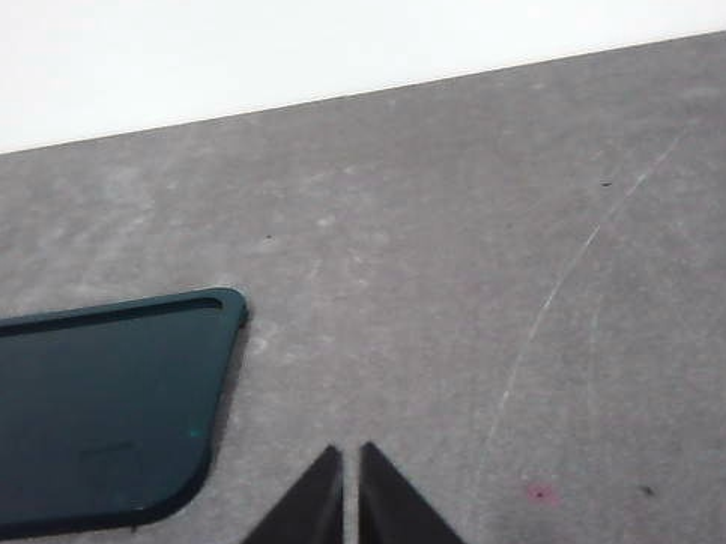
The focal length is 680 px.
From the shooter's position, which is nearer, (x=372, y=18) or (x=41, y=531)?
(x=41, y=531)

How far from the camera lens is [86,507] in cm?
27.1

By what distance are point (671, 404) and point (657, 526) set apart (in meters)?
0.062

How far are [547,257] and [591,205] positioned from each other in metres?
0.067

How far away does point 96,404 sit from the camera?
0.329m

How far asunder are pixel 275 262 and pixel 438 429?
0.614 feet

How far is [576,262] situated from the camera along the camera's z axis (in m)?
0.378

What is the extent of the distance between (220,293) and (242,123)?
0.335 metres

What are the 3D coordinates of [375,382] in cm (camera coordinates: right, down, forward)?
(0.6, 5.2, 31.7)

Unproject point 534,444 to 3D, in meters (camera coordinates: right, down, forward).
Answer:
(0.068, 0.069, 0.269)

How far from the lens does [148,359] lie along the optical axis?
35.6 centimetres

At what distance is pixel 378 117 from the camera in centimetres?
63.4

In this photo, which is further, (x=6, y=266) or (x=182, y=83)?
(x=182, y=83)

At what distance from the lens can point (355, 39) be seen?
2.212 ft

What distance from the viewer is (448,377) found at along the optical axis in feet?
1.023

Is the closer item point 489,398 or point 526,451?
point 526,451

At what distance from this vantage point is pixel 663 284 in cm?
34.7

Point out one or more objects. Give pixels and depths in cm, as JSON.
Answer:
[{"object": "dark tray", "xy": [35, 412], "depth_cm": 33.3}]
